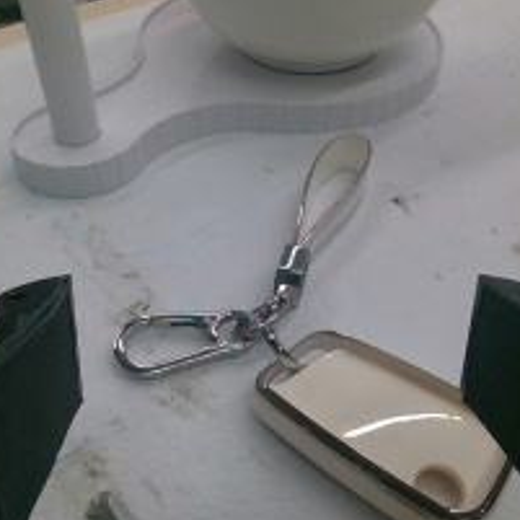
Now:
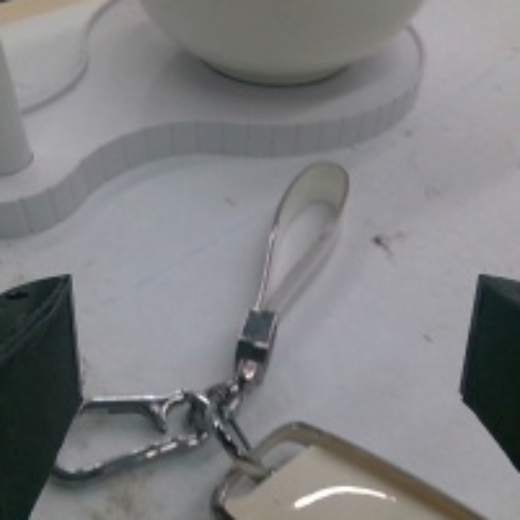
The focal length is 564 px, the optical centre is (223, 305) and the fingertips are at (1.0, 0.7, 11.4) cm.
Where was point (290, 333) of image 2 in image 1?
[321, 269]
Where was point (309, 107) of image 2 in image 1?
[337, 90]
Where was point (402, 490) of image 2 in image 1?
[409, 379]
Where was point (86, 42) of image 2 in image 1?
[142, 39]
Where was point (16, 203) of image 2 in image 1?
[90, 167]
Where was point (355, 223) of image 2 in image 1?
[377, 187]
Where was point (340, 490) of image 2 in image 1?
[360, 379]
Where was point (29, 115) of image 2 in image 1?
[98, 97]
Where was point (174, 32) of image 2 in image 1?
[221, 29]
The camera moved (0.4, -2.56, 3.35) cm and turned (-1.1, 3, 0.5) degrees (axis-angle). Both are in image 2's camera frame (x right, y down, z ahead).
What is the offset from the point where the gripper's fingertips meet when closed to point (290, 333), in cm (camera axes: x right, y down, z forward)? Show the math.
Match in image 1: (321, 269)
Lens distortion: small
Without the rotation = (321, 269) rotated by (1.1, -3, -0.5) degrees = (291, 258)
Disparity in y = 258 − 333 = -75 px
Pixels from centre = 258 − 305 = -47 px
Depth = (focal length × move down − pixels from centre × move ahead) / disparity = (564 × (-2.56) − (-47) × 3.35) / (-75) = (-1443.84 − (-157.45)) / (-75) = -1286.39 / (-75) = 17.2 cm
Right of the camera = (x − centre x) × depth / focal length = (290 − 223) × 17.2 / 564 = 2.0 cm
Down from the camera = (y − centre y) × depth / focal length = (333 − 305) × 17.2 / 564 = 0.9 cm
Offset = (right, down, depth) − fingertips = (2.0, 0.9, 17.2) − (1.0, 0.7, 11.4) = (1.0, 0.2, 5.8) cm
Between the fingers? no
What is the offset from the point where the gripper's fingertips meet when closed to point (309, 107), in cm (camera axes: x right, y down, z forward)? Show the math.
Match in image 1: (337, 90)
Lens distortion: small
Without the rotation = (337, 90) rotated by (1.1, -3, -0.5) degrees = (305, 79)
Disparity in y = 79 − 107 = -28 px
Pixels from centre = 79 − 305 = -226 px
Depth = (focal length × move down − pixels from centre × move ahead) / disparity = (564 × (-2.56) − (-226) × 3.35) / (-28) = (-1443.84 − (-757.1)) / (-28) = -686.74 / (-28) = 24.5 cm
Right of the camera = (x − centre x) × depth / focal length = (309 − 223) × 24.5 / 564 = 3.7 cm
Down from the camera = (y − centre y) × depth / focal length = (107 − 305) × 24.5 / 564 = -8.6 cm
Offset = (right, down, depth) − fingertips = (3.7, -8.6, 24.5) − (1.0, 0.7, 11.4) = (2.7, -9.3, 13.1) cm
Between the fingers? no
